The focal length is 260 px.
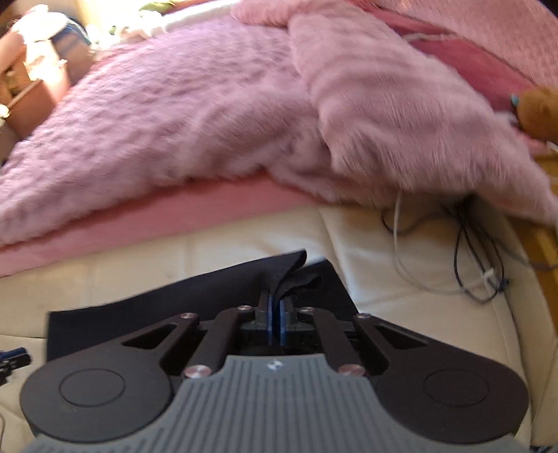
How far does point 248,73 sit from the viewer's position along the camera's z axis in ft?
2.000

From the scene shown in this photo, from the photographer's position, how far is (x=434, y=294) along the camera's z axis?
11.53 inches

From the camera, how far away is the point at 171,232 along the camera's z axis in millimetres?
407

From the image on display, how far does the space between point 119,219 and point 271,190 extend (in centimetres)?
29.1

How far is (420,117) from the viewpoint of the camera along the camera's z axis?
0.785 feet

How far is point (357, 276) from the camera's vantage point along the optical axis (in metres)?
0.323

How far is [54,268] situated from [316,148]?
1.838 feet

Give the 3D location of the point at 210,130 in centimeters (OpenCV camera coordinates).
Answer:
(-10.5, -16.2, 37.8)

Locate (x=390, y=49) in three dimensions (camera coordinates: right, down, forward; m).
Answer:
(0.191, -0.312, 0.328)

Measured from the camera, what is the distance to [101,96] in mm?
760

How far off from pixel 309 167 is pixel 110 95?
0.873 m

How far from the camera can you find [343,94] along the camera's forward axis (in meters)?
0.275

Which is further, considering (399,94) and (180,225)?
(180,225)

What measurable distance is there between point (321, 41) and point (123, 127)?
45.0 cm

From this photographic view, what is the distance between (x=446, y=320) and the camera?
0.890 ft

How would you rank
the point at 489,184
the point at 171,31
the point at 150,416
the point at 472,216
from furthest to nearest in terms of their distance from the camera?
1. the point at 171,31
2. the point at 472,216
3. the point at 489,184
4. the point at 150,416

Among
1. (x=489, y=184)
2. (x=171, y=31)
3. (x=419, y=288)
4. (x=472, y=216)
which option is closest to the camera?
(x=489, y=184)

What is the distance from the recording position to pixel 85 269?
38.6 centimetres

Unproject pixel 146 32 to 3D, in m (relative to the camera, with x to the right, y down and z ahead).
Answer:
(-0.989, -1.531, 1.353)

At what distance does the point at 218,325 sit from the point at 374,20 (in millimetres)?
1029

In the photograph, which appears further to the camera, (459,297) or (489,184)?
(459,297)

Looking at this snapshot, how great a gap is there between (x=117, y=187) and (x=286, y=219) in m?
0.304

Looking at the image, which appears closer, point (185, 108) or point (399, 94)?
point (399, 94)
